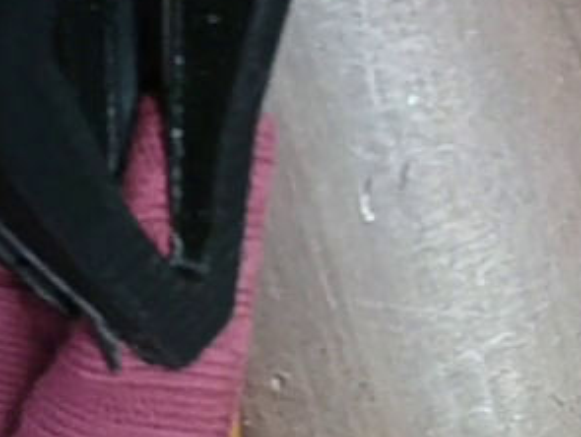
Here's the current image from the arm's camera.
1. What's the distance to the point at (331,162) from the camera position?
I'd say 12.6 cm.
2. What distance separates the point at (178,121) from the camera?
Roughly 8.9 cm from the viewpoint.
3. Which is at a greater distance from the camera, the point at (481,205) or the point at (186,83)?
The point at (481,205) is the more distant one.
4. How far into the scene is the point at (392,361), counting from the camera?
It's 13.1 cm away.
5. does the point at (290,195) exceed 30 cm in distance from the camera
No
6. distance from camera to the point at (562,36)?
Estimated at 13.6 cm.
